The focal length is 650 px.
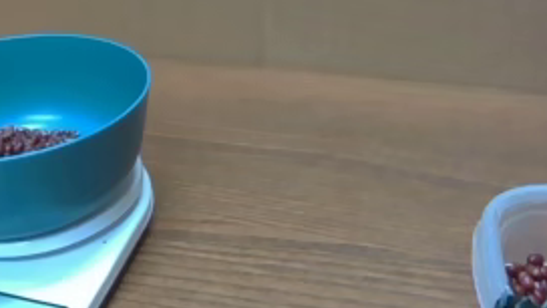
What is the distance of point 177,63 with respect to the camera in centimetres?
66.0

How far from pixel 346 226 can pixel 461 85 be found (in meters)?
0.25

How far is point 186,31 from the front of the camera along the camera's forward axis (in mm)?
652

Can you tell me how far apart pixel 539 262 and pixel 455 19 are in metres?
0.30

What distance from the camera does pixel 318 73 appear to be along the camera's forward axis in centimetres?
64.4

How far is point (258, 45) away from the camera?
645mm

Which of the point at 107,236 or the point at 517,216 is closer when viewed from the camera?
the point at 517,216

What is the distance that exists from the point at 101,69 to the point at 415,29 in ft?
1.01

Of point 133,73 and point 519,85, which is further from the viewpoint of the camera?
point 519,85

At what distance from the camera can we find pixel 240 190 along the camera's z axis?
0.46 metres

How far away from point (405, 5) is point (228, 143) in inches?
8.35

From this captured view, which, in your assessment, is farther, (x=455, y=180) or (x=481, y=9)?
(x=481, y=9)

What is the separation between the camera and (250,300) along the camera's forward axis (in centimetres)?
37.0

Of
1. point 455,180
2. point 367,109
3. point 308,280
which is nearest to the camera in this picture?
point 308,280

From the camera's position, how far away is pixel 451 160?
1.667 feet

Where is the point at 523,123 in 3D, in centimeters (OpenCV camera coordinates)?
(19.7, -2.6, 56.0)

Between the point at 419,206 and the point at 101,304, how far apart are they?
0.22m

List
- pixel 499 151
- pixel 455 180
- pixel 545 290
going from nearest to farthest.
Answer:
1. pixel 545 290
2. pixel 455 180
3. pixel 499 151

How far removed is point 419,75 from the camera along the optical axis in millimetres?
626

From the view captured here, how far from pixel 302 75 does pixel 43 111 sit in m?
0.28

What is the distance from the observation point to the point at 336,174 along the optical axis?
0.49 meters

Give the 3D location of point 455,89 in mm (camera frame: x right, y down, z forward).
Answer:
(160, -59, 616)

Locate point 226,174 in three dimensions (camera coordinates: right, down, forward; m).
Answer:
(-0.036, 0.014, 0.481)
